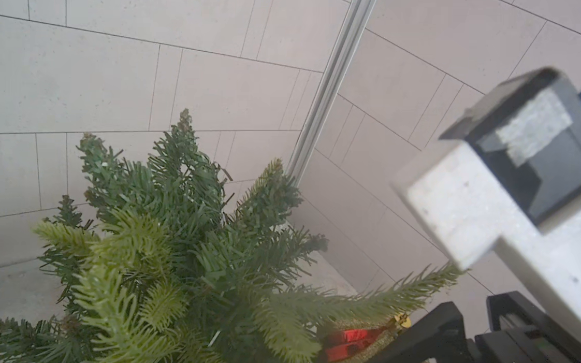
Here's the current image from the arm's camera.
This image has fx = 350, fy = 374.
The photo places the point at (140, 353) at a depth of 13.9 centimeters.
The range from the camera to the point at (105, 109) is 51.7 centimeters.
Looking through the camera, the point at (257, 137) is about 75.7 centimeters away.
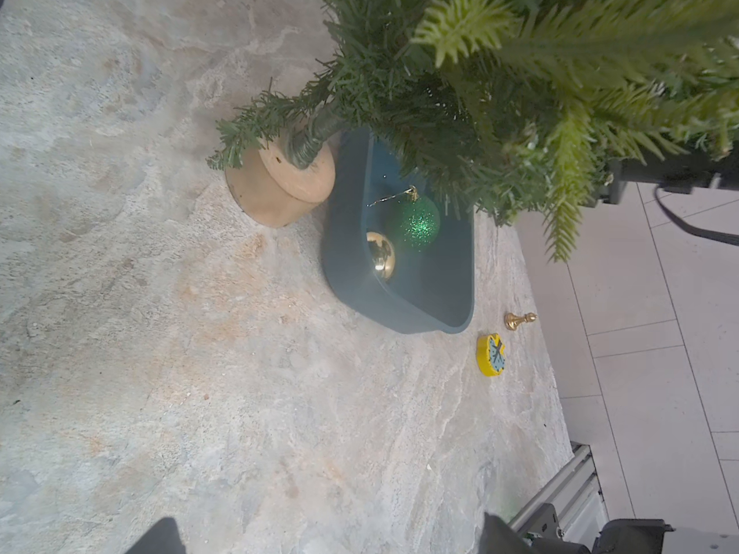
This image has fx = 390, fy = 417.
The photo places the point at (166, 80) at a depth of 29.0 centimeters.
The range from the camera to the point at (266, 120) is 26.3 centimeters.
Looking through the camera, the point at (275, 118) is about 26.4 centimeters away.
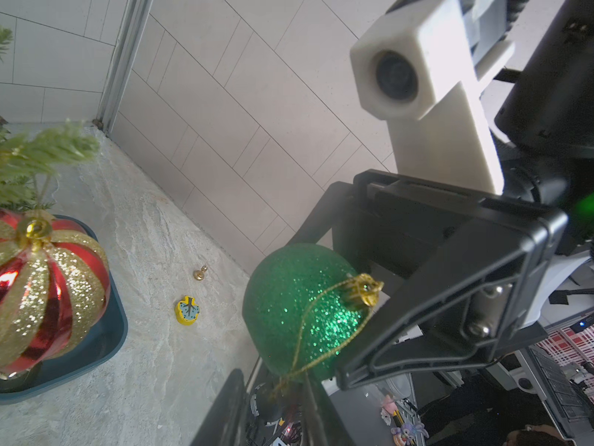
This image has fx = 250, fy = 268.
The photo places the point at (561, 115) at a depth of 15.1 centimeters.
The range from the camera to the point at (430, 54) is 9.6 centimeters.
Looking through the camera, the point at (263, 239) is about 72.3 centimeters away.
